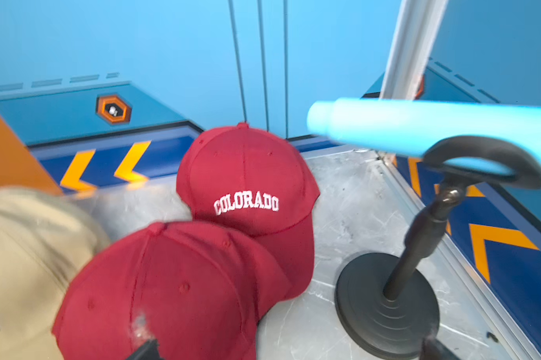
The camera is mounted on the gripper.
### Is the gripper going to be short of the beige cap at (6, 250) even after moving 6 cm in the direction it points?
Yes

### Is the gripper going to be short of the black stand at (386, 300) even after moving 7.2 cm in the direction it points?
Yes

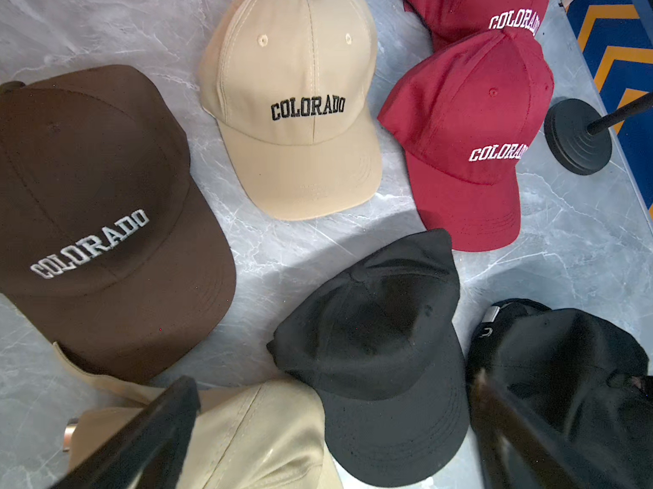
### Is the gripper going to be short of the beige cap at (291, 55) even after moving 9.5 cm in the direction it points?
Yes

### Is the gripper going to be short of the black cap at (367, 341) even after moving 7 cm in the direction it points?
Yes

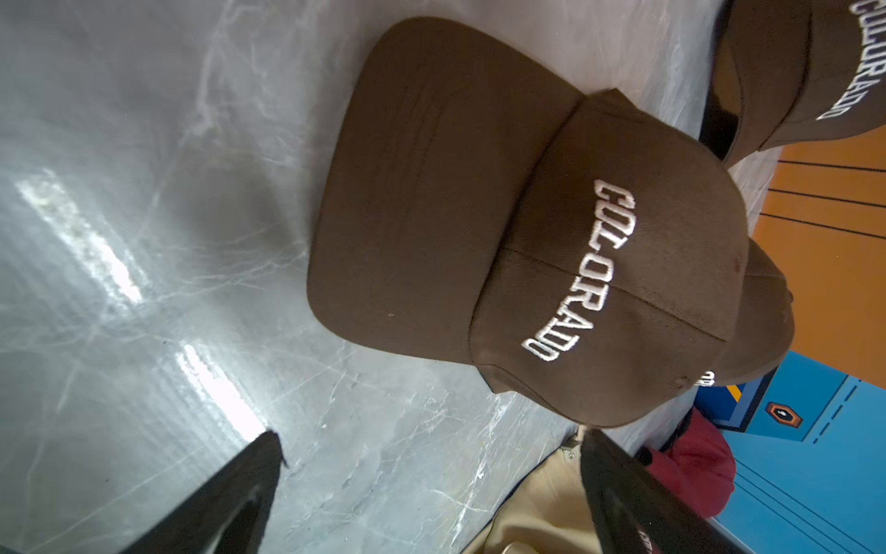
### Is the gripper going to be short of the cap at (530, 239) even after moving 10 cm in the direction it points?
No

